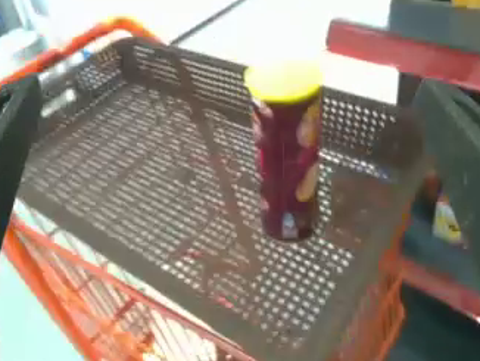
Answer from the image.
Prompt: Not the length, the width: how wide is the can @ (x=283, y=84)?
A) 0.058 m
B) 0.092 m
Response: A

